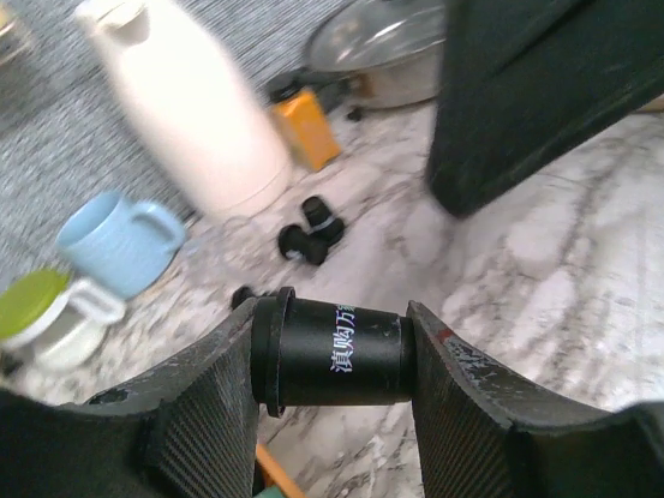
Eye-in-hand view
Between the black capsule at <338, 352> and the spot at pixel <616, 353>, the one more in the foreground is the black capsule at <338, 352>.
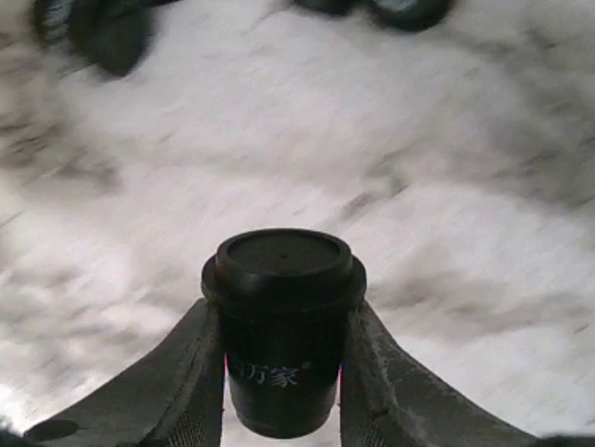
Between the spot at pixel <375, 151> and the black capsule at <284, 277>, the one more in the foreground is the black capsule at <284, 277>.
